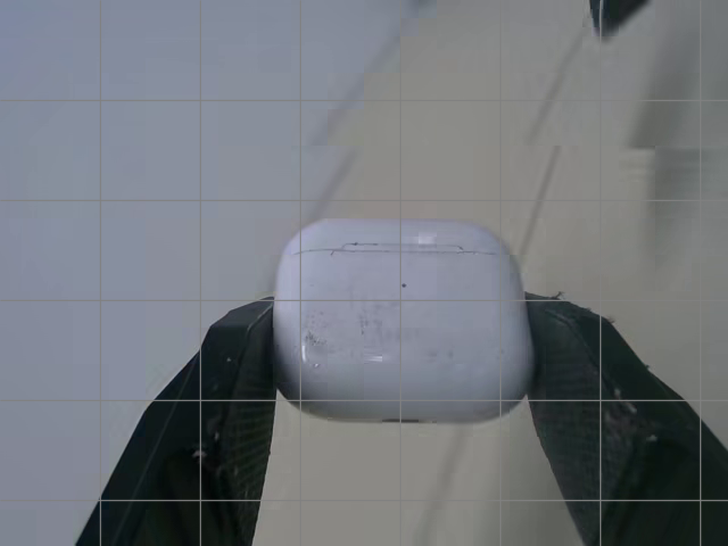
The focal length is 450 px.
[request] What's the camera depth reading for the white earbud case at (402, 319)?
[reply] 8.0 centimeters
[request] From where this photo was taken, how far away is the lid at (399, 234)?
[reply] 9.2 centimeters
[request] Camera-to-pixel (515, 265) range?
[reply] 9.3 centimeters
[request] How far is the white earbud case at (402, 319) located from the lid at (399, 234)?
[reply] 2.0 centimeters
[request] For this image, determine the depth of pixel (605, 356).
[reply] 6.6 centimeters
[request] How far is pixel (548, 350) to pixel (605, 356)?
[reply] 1.3 centimeters
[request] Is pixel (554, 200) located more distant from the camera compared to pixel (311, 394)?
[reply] yep
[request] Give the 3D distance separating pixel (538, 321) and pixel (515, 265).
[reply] 1.4 centimeters
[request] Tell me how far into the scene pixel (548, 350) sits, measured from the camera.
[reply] 7.9 centimeters
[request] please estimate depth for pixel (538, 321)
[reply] 8.3 centimeters
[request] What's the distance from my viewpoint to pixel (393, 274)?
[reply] 8.5 centimeters
